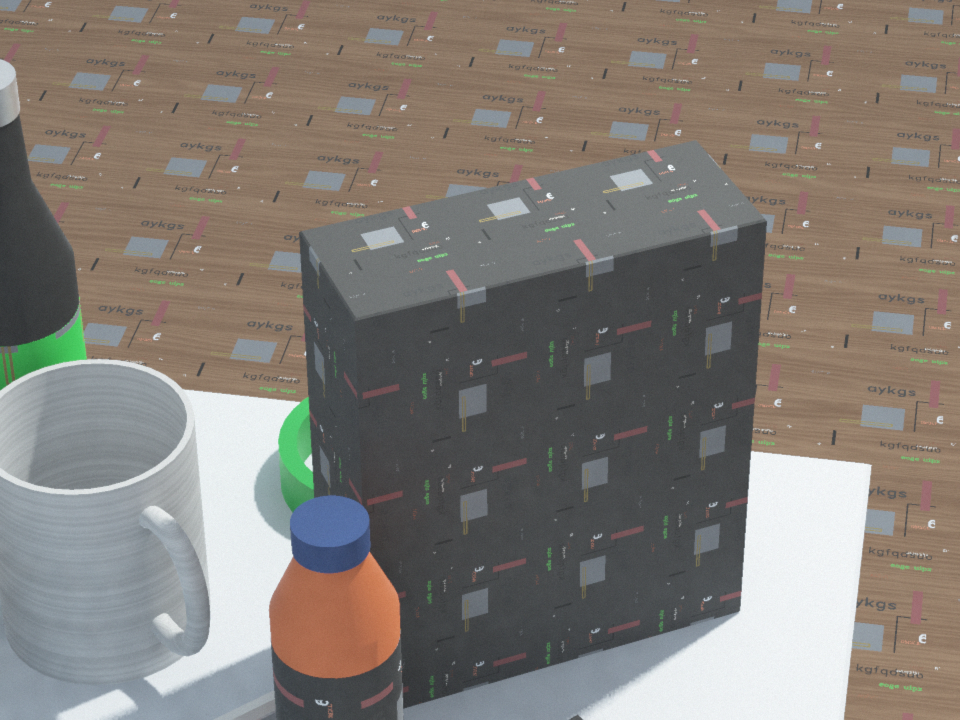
Between the surface at 233,87 and the surface at 695,341, which is at greater depth? -> The surface at 233,87 sits farther back.
Between the box at 542,408 and the surface at 204,102, which is at greater depth? -> The surface at 204,102 sits farther back.
Is the gap between the camera and the mug at 106,546 smaller than 54 cm? -> Nope.
depth check: the bottle at 335,621 vs the surface at 96,348, which is farther -> The surface at 96,348 is more distant.
